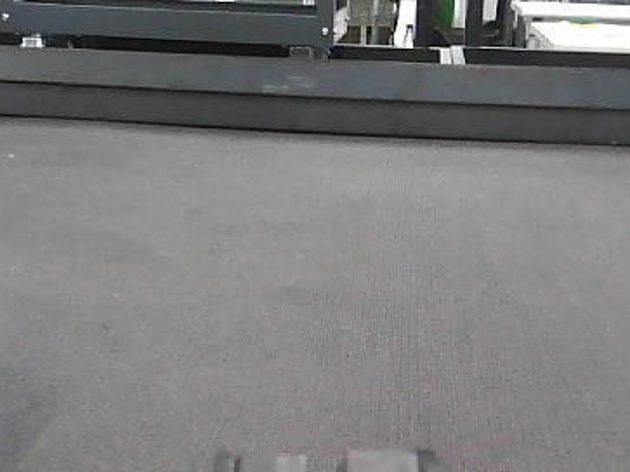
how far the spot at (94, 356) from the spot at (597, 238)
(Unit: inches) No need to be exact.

Between the spot at (94, 356) and the spot at (597, 238), the distance is 16 inches.

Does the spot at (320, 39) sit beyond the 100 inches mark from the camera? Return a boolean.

False

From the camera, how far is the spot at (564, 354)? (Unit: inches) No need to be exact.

From the look of it, the spot at (564, 354) is 19 inches from the camera.

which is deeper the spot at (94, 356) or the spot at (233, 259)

Of the pair the spot at (94, 356) and the spot at (233, 259), the one farther out is the spot at (233, 259).

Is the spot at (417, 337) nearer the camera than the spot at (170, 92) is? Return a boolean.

True

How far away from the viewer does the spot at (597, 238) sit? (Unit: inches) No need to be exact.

The spot at (597, 238) lies at roughly 27 inches from the camera.

